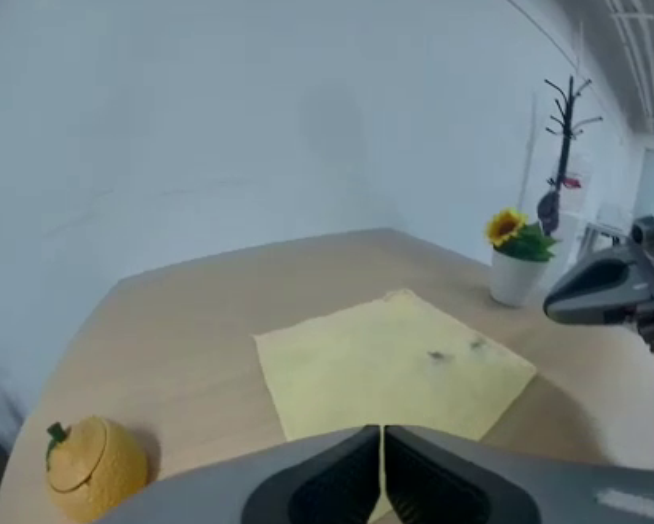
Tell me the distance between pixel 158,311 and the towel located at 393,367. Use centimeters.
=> 47.1 centimeters
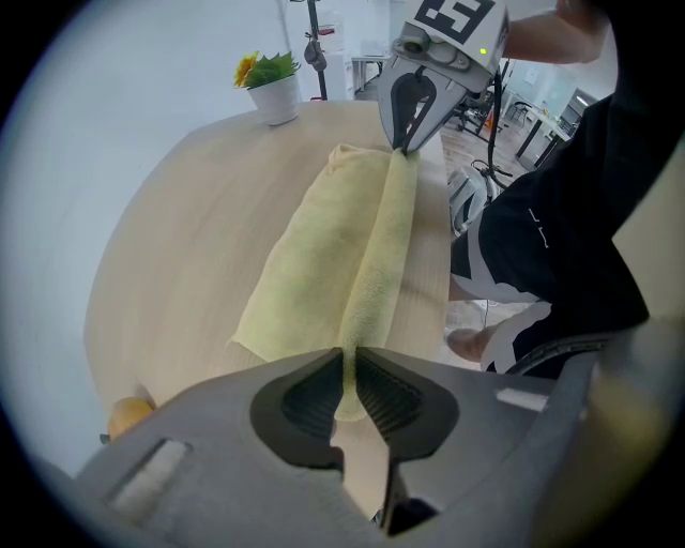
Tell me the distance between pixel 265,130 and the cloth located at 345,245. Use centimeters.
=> 36.5 centimeters
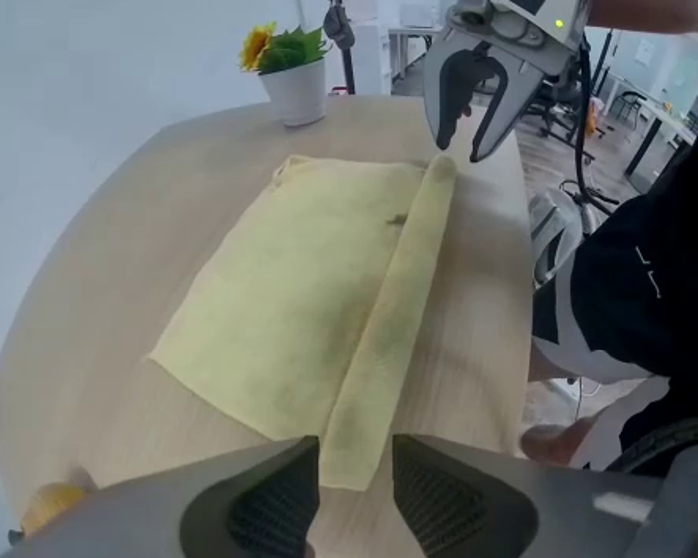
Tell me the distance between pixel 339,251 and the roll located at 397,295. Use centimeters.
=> 6.6 centimeters
